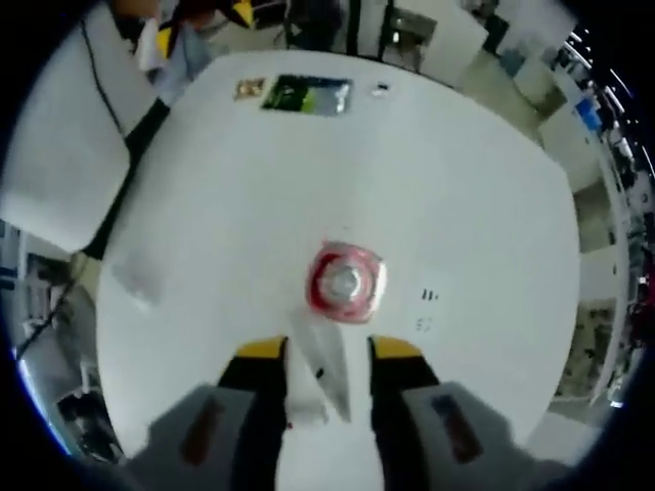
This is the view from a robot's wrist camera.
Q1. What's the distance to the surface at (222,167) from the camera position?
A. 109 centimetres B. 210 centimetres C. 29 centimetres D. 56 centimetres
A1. C.

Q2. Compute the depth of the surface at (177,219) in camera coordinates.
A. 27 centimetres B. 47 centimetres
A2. A.

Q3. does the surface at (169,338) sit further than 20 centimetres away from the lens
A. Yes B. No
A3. A.

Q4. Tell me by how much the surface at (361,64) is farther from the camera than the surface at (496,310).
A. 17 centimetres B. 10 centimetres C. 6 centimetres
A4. B.

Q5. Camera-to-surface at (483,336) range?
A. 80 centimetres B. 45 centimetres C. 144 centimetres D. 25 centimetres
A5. D.

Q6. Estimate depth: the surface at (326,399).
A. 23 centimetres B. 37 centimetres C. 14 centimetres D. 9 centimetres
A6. A.

